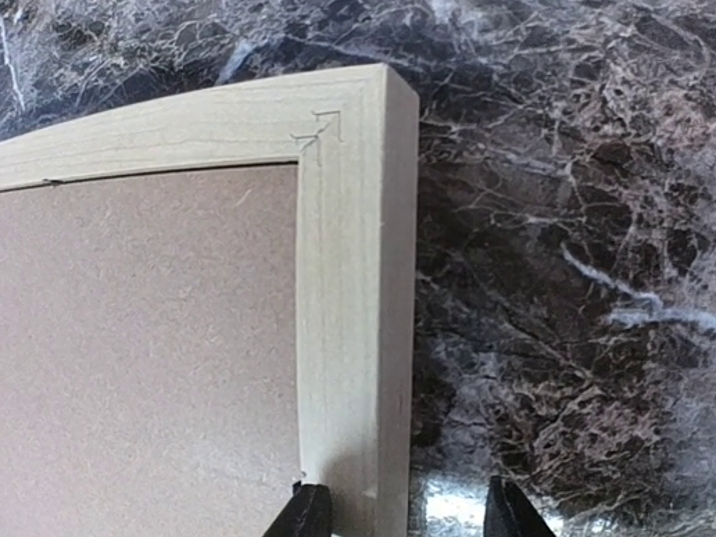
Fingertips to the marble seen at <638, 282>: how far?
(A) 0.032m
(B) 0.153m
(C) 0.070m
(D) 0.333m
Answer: (C)
